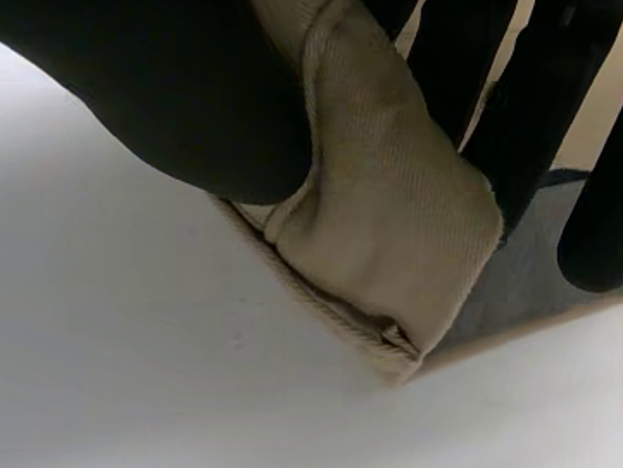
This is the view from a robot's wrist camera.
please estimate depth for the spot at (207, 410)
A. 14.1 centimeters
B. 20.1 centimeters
B
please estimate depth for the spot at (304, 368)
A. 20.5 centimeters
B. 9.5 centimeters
A
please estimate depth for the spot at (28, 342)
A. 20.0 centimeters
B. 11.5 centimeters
A
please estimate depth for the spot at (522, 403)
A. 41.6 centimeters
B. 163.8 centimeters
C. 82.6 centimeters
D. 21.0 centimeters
D
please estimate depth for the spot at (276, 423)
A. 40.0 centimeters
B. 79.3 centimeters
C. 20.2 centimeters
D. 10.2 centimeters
C
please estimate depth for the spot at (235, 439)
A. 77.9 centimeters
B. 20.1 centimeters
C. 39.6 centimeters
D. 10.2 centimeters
B
